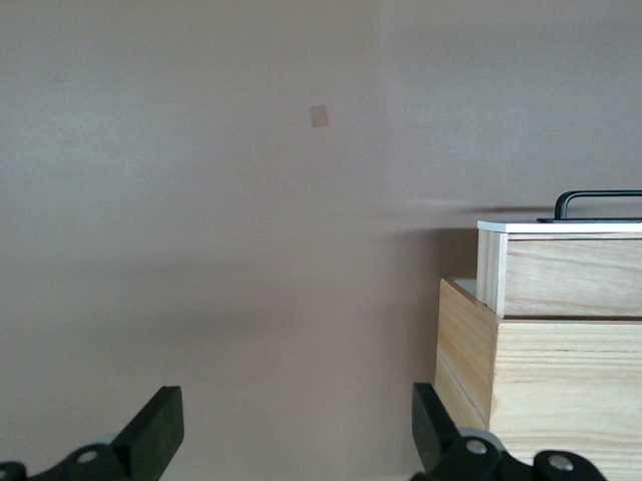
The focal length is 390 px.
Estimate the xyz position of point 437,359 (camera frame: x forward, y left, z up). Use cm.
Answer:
(60.2, -17.6, -17.8)

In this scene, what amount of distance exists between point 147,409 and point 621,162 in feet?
2.23

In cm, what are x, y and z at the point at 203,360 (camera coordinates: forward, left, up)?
(61.9, 19.3, -18.5)

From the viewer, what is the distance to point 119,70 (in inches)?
21.51

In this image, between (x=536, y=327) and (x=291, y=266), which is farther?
(x=291, y=266)

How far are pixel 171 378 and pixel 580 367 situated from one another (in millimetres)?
567

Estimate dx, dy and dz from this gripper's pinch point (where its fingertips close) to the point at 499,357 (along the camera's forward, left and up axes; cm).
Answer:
(23.3, -19.0, -5.4)

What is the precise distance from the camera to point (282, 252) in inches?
23.21

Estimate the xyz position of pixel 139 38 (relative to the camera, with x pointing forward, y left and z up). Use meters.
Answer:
(0.539, 0.258, 0.289)

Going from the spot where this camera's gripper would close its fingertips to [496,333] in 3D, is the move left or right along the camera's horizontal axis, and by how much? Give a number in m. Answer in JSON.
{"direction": "right", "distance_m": 0.187}

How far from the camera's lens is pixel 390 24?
1.750 feet

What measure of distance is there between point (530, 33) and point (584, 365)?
0.44 metres

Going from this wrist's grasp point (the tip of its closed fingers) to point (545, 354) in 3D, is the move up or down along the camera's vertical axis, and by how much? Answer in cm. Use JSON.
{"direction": "down", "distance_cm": 5.0}

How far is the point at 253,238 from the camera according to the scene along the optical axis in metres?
0.59

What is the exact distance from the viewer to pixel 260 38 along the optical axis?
538mm

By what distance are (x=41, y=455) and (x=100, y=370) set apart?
0.624ft

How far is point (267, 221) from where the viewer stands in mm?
582

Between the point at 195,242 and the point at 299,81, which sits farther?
the point at 195,242

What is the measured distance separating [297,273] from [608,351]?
39.3cm

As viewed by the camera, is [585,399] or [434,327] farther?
[434,327]

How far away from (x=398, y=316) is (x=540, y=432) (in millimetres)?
243

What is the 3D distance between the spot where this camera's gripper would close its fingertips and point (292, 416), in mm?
520

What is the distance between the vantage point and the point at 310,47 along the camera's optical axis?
1.769 feet

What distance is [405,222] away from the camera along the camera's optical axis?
22.88 inches

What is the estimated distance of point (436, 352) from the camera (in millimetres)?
611
